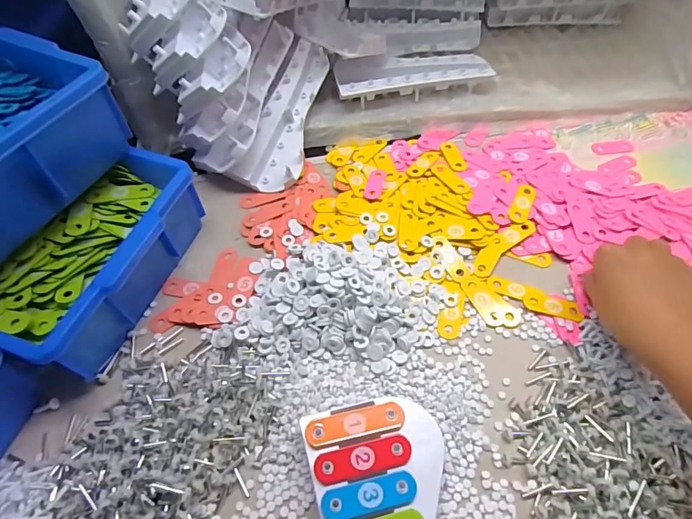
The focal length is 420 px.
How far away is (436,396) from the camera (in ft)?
1.325

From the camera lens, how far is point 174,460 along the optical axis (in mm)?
367

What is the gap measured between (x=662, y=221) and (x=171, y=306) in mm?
592

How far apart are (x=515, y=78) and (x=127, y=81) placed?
56.1cm

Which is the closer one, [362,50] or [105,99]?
[105,99]

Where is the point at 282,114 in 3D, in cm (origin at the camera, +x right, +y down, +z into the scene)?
(-8.8, -20.1, 57.7)

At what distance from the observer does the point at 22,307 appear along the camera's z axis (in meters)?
0.420

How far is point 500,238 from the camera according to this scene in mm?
505

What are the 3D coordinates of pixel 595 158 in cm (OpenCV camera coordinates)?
(35.3, -14.3, 58.8)

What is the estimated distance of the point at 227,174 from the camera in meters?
0.557

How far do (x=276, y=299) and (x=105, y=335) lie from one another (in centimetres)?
17.4

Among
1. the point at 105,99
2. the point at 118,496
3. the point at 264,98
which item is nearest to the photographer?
the point at 118,496

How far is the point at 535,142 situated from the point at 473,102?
0.108m

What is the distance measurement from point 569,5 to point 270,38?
52.1 centimetres

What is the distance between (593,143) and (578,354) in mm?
343

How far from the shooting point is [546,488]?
0.356m

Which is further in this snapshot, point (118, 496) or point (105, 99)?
point (105, 99)

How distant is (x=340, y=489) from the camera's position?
1.094 feet

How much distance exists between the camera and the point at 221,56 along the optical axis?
507 mm

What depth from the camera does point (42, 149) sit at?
0.384 meters

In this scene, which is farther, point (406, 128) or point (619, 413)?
point (406, 128)

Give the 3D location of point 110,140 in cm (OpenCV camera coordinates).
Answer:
(-25.7, -13.0, 45.4)

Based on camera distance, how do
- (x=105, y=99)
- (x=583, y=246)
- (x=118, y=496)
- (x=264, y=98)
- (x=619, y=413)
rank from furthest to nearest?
(x=264, y=98) → (x=583, y=246) → (x=105, y=99) → (x=619, y=413) → (x=118, y=496)
